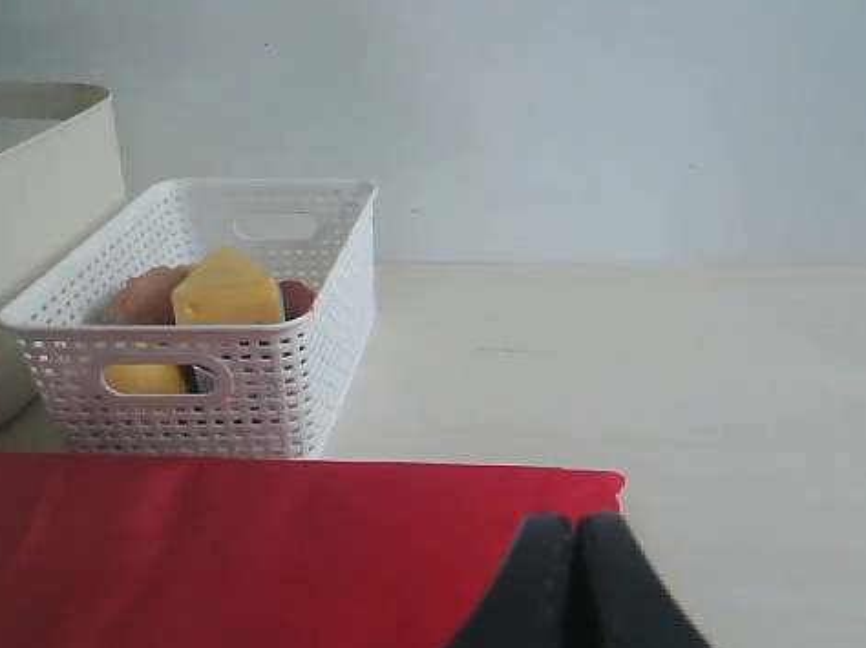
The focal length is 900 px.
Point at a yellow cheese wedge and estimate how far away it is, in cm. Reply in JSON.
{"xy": [229, 291], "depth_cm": 46.6}
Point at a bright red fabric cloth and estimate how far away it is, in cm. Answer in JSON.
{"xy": [203, 621], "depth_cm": 36.6}
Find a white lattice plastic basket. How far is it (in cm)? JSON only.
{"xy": [282, 382], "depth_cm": 43.7}
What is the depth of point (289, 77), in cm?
64.0
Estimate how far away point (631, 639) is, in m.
0.085
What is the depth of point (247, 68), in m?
0.638
